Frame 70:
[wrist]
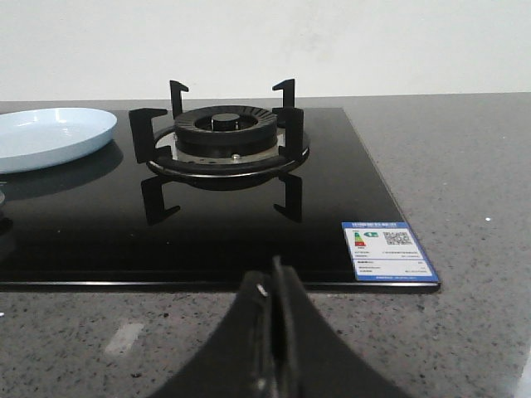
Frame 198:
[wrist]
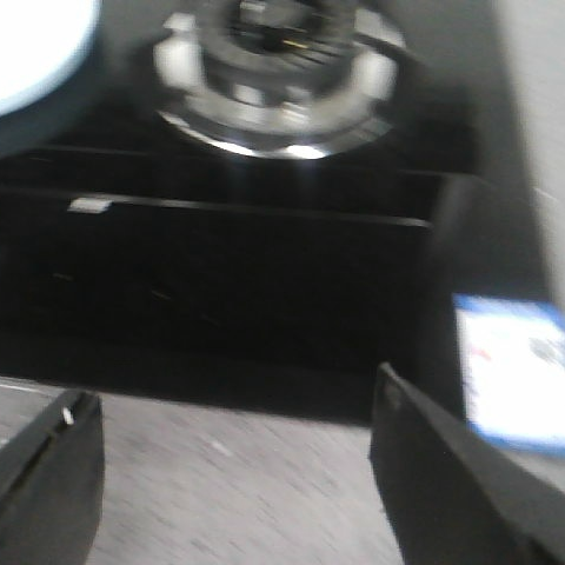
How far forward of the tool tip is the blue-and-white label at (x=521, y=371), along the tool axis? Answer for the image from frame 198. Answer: The axial distance from the jaws to the blue-and-white label at (x=521, y=371) is 13.6cm.
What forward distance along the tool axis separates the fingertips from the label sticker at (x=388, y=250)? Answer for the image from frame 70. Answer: Counting only the direction the gripper points, the label sticker at (x=388, y=250) is ahead of the jaw tips by 13.6cm.
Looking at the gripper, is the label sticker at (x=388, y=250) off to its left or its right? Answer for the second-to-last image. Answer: Relative to the gripper, the label sticker at (x=388, y=250) is on the right.
